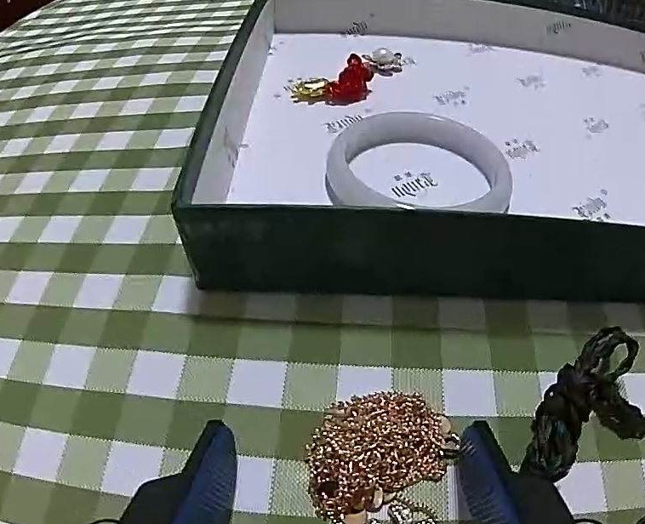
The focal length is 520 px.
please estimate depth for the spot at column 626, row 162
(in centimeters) 21.3 centimeters
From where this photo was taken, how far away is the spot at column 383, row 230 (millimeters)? 136 millimeters
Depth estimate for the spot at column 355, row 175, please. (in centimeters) 18.6 centimeters
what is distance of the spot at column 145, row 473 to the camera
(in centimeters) 11.9 centimeters
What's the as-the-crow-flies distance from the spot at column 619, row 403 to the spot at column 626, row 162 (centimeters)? 13.7 centimeters
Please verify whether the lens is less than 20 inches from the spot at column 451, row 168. Yes
